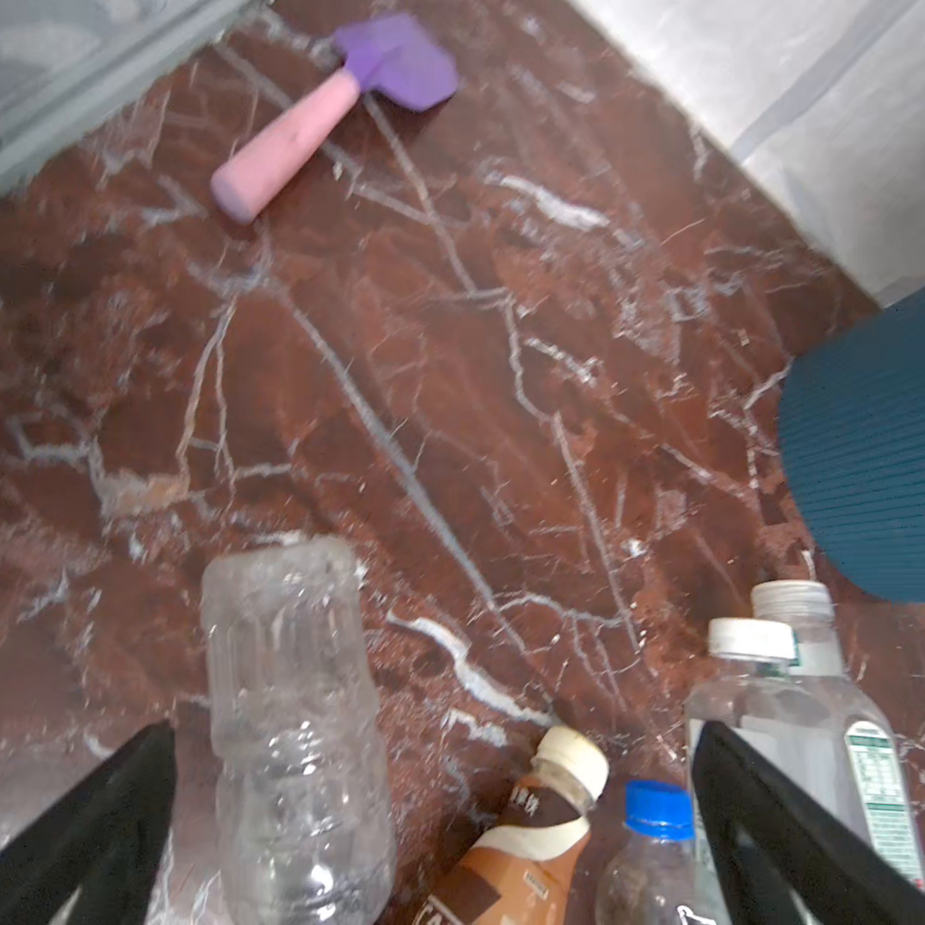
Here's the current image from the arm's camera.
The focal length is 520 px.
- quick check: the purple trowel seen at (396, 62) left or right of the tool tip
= left
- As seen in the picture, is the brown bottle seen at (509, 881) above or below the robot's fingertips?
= below
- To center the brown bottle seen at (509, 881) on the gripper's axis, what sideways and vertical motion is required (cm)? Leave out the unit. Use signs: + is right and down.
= 3.2, 14.6
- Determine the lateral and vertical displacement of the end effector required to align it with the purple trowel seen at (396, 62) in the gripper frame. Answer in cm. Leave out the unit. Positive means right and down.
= -1.7, -14.9
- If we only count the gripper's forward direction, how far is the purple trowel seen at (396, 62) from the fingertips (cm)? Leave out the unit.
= 32.8
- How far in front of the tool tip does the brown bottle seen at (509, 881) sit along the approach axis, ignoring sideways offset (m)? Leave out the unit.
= 0.053
